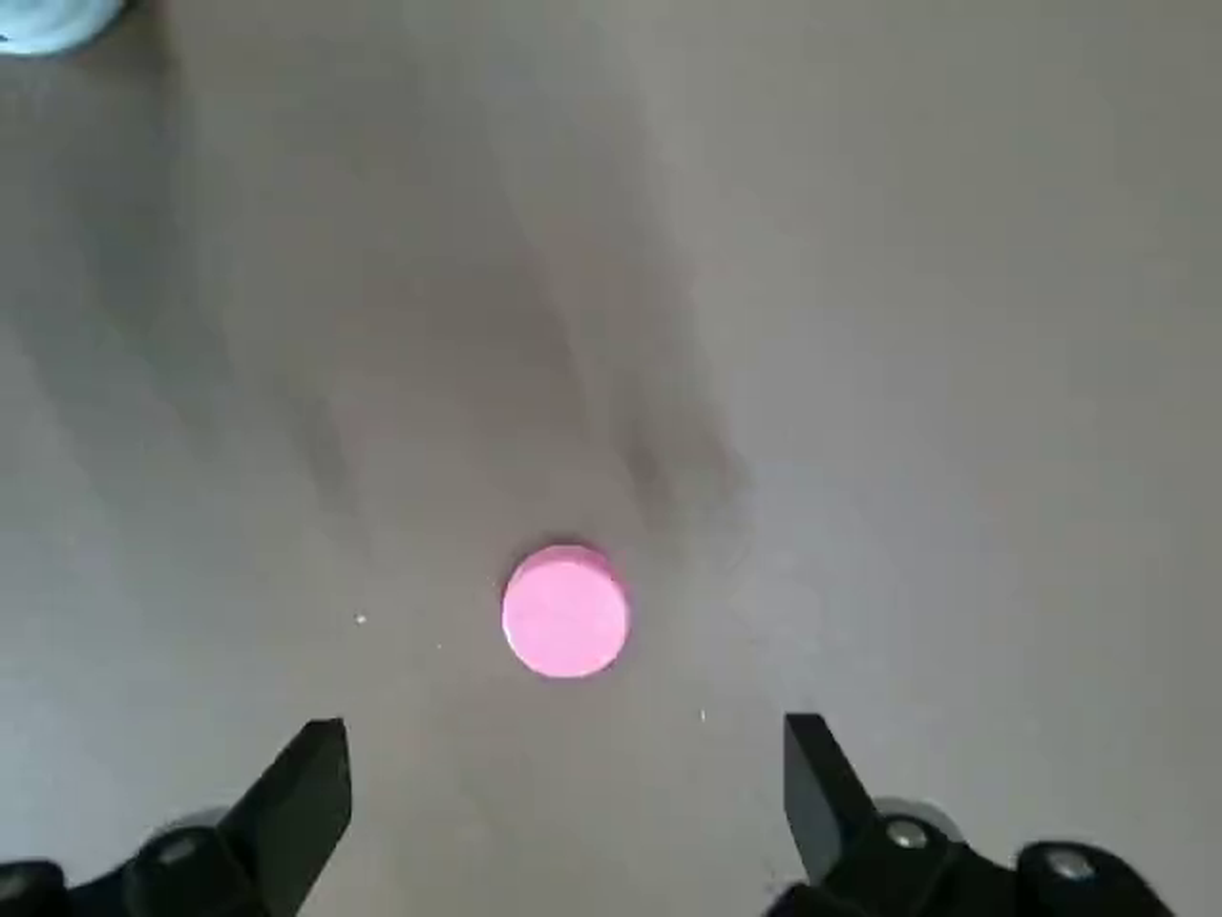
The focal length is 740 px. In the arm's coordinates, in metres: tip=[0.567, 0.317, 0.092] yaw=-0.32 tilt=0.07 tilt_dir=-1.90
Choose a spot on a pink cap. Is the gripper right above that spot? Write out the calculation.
Pink cap: at (566, 614)
Going straight down, the gripper lands at: (586, 601)
Offset right in the image ≈ -0.006 m
Offset up in the image ≈ -0.004 m
Image right, in the arm's axes = (cos(yaw), sin(yaw)) = (cos(-0.32), sin(-0.32)) = (0.949, -0.315)
Image up, in the arm's axes = (-sin(yaw), cos(yaw)) = (0.315, 0.949)
Move = offset right × image right + offset up × image up = -0.006 × (0.949, -0.315) + (-0.004) × (0.315, 0.949) = (-0.007, -0.002) m
New position = tip + move = (0.567, 0.317) + (-0.007, -0.002) = (0.560, 0.315) m
Distance to move = √((-0.007)² + (-0.002)²) = 0.007 m
Lined up (within 0.02 m)? 0.007 < 0.02, so yes
